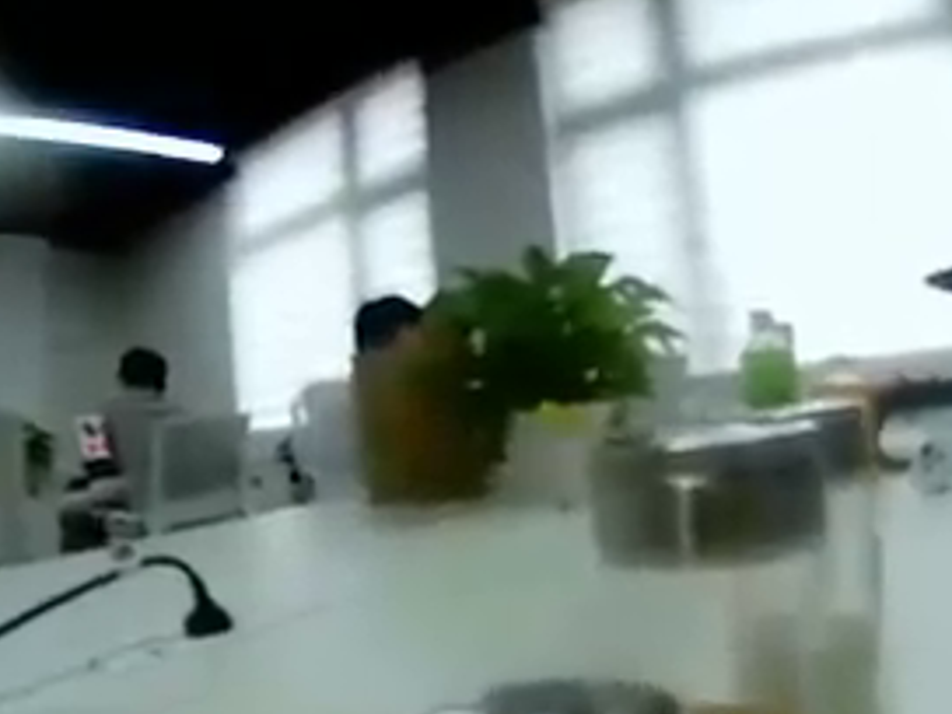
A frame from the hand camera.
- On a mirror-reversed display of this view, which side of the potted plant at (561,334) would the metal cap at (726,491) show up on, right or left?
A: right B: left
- B
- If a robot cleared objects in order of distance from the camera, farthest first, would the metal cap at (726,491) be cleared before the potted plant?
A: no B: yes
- A
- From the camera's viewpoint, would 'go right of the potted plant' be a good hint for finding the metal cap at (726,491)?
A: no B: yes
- B
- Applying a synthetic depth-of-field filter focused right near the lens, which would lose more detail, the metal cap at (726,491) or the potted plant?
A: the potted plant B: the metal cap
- A
